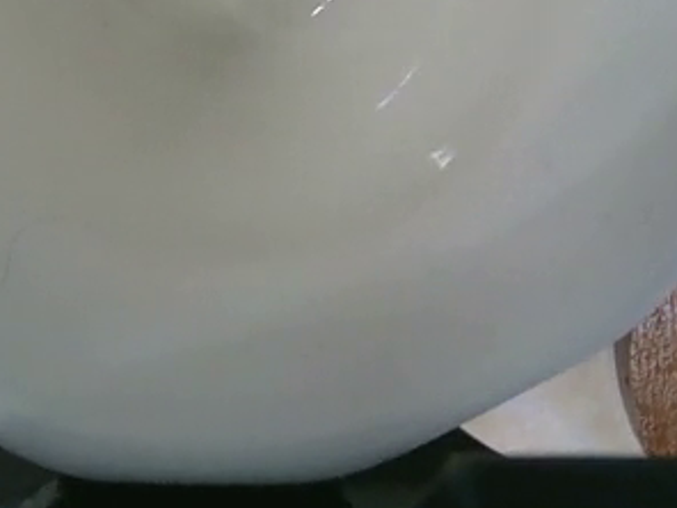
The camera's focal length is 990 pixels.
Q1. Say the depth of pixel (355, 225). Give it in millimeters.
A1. 87

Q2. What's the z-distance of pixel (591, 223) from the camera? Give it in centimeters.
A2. 8.2

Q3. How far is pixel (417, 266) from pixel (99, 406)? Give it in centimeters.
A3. 2.8

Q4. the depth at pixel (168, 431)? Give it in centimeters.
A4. 7.8

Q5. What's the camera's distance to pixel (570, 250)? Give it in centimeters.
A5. 8.2

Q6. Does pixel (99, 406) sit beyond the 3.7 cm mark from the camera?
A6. Yes

